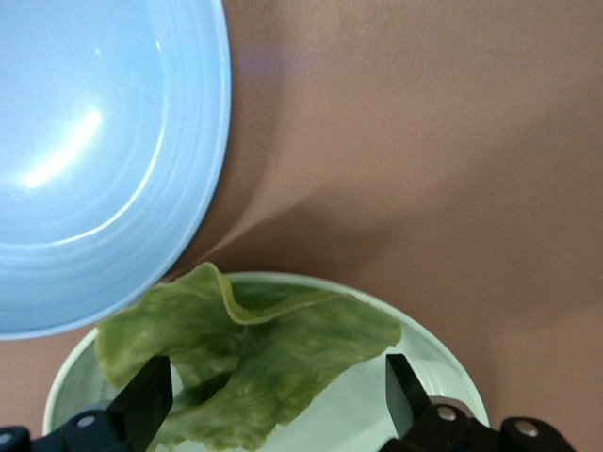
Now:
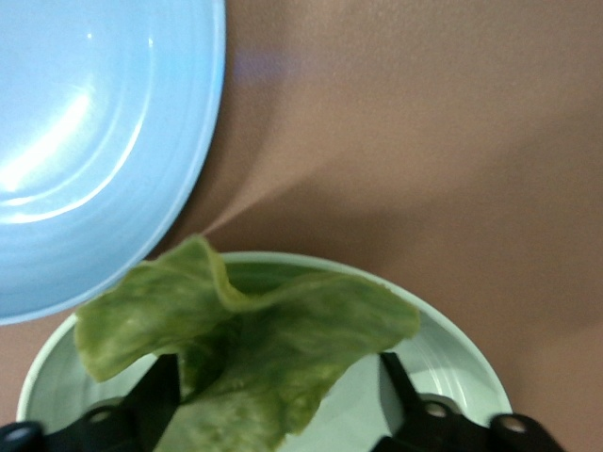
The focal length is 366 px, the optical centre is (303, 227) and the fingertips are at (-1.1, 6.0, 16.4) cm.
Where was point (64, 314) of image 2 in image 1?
[87, 327]
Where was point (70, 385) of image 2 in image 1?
[89, 389]
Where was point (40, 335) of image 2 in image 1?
[66, 346]
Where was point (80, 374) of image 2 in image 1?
[99, 380]
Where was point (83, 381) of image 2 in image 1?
[101, 386]
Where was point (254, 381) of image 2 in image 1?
[255, 385]
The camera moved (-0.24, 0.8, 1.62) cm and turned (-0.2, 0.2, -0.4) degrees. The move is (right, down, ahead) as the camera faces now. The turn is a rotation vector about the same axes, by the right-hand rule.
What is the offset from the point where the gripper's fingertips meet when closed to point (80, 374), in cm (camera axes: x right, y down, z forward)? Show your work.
In image 1: (99, 380)
Lens distortion: small
Without the rotation = (99, 380) rotated by (0.2, -0.2, 0.4) degrees = (97, 377)
Parallax in x = 97 − 80 = 17 px
Pixels from centre = 97 − 303 = -206 px
Depth = (focal length × move right − pixels from centre × move ahead) / parallax = (366 × (-0.24) − (-206) × 1.62) / 17 = (-87.84 − (-333.72)) / 17 = 245.88 / 17 = 14.5 cm
Right of the camera ≈ -9.0 cm
Down from the camera ≈ 5.9 cm
From the fingertips = (right, down, depth) − fingertips = (-9.0, 5.9, 14.5) − (-1.1, 6.0, 16.4) = (-7.9, -0.1, -1.9) cm
Is that point where the fingertips would close? no
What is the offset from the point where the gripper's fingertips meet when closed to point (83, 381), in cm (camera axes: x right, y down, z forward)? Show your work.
In image 1: (101, 386)
Lens distortion: small
Without the rotation = (101, 386) rotated by (0.2, -0.2, 0.4) degrees = (99, 383)
Parallax in x = 99 − 83 = 16 px
Pixels from centre = 99 − 303 = -204 px
Depth = (focal length × move right − pixels from centre × move ahead) / parallax = (366 × (-0.24) − (-204) × 1.62) / 16 = (-87.84 − (-330.48)) / 16 = 242.64 / 16 = 15.2 cm
Right of the camera ≈ -9.3 cm
Down from the camera ≈ 6.5 cm
From the fingertips = (right, down, depth) − fingertips = (-9.3, 6.5, 15.2) − (-1.1, 6.0, 16.4) = (-8.2, 0.5, -1.2) cm
Is that point where the fingertips would close? no
